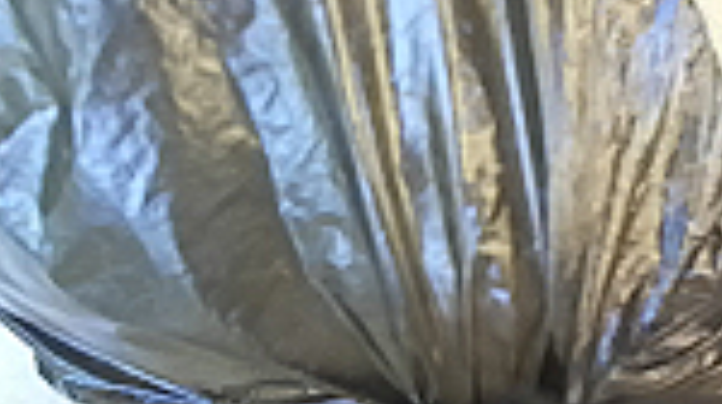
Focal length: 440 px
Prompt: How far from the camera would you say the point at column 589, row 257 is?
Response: ~12.2 centimeters

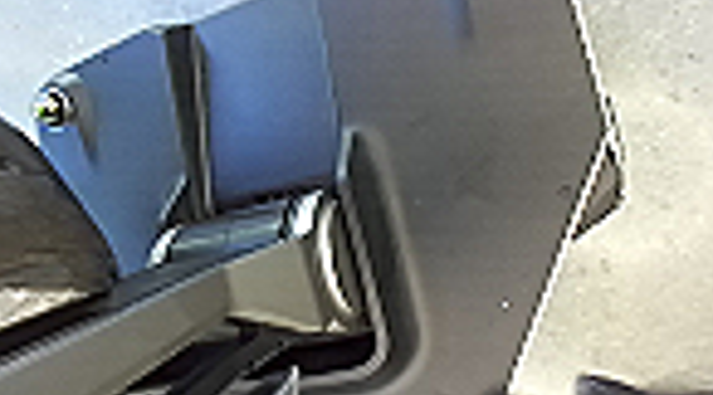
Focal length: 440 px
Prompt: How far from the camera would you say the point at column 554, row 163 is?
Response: ~35.9 centimeters

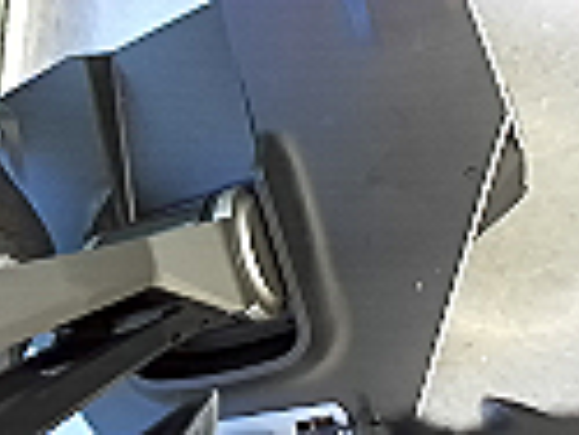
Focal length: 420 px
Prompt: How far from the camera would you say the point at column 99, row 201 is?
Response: ~49.3 centimeters

